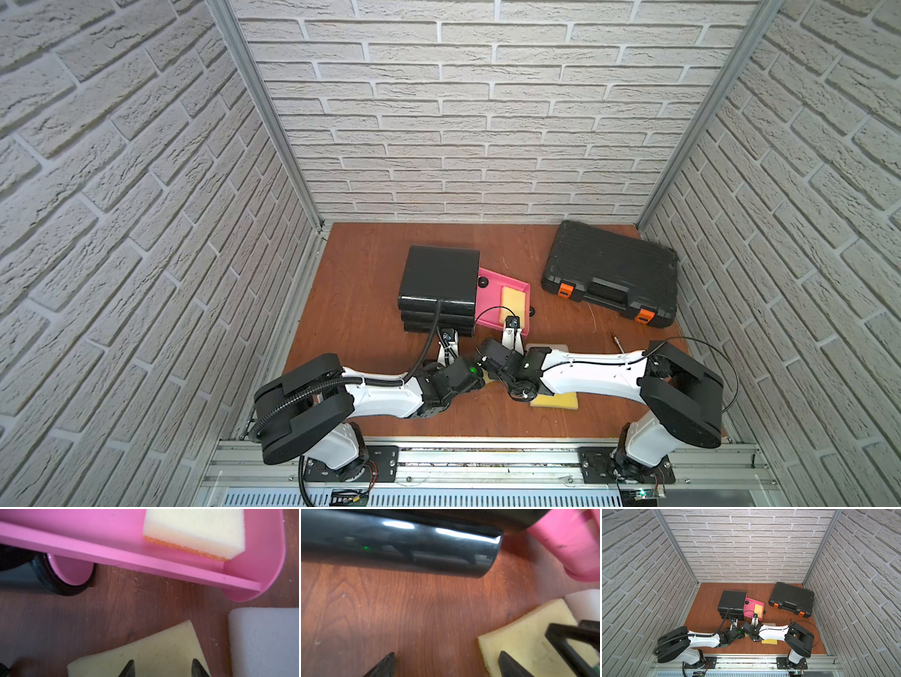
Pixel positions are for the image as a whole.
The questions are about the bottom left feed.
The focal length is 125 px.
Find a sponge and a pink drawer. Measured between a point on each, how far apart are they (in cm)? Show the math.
Sponge: at (194, 520), depth ≈ 8.4 cm
Pink drawer: at (69, 515), depth ≈ 8.3 cm
Difference across the image ≈ 8.3 cm
Depth difference = 8.4 − 8.3 = 0.1 cm
Straight-line distance = √(difference across the image² + depth difference²) = √(8.3² + 0.1²) = 8.3 cm
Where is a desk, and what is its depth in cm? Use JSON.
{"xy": [127, 606], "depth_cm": 13.4}
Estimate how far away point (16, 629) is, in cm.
13.7
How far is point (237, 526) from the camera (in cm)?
9.0
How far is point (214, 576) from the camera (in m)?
0.07
